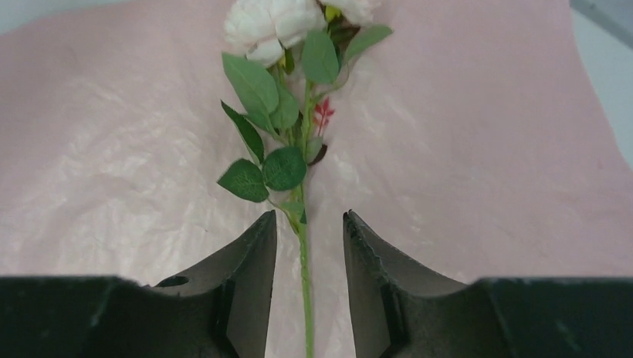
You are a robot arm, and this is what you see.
> Please report the distance between the lens and the point at (163, 108). Measure in inches.
10.2 in
> Depth to the point at (364, 205), please. Measure in inches.
10.8 in
> Say the depth of the point at (40, 73). Measure in inches.
9.8 in
> Compute the depth of the point at (358, 186) in camera coordinates. Measure in inches.
10.9 in
> Estimate how far from the lens the point at (184, 86) is. Measure in inches.
10.4 in
> What is the depth value of the point at (83, 31) (inches)?
10.1 in
> Check whether the distance from the camera to the point at (546, 114) exceeds 8 in.
yes
